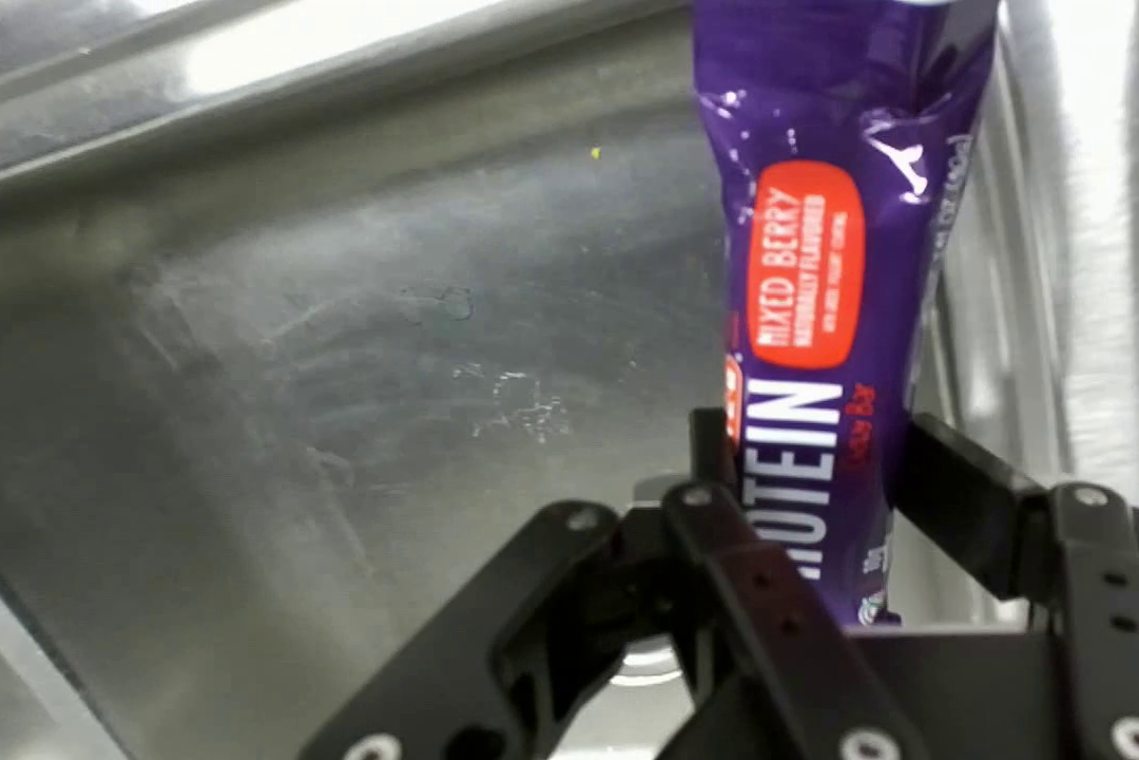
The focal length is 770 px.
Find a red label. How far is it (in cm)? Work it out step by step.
Location: (808, 246)
Edge pixels: (796, 367), (816, 162)
Span in pixels = sqrt((816 - 796)^2 + (367 - 162)^2) = 206 px
Physical span: about 3.6 cm
Depth = focal length * physical span / span in pixels = 770 * 3.6 / 206 = 13.5 cm
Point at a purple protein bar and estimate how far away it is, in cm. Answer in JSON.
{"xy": [841, 80], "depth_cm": 11.6}
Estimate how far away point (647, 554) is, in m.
0.120
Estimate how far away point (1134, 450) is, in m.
0.197
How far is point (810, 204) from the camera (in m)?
0.124
